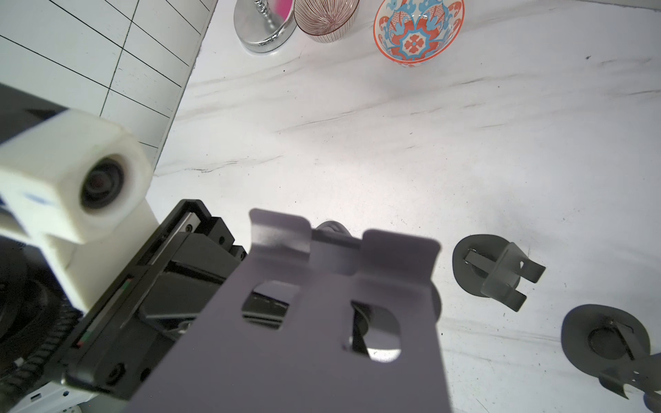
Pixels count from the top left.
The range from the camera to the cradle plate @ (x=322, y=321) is 6 centimetres.
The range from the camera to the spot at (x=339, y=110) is 42 centimetres.
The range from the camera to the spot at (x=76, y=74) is 44 centimetres.
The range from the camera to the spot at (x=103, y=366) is 10 centimetres.
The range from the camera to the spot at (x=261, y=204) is 45 centimetres.
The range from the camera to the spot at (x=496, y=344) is 32 centimetres.
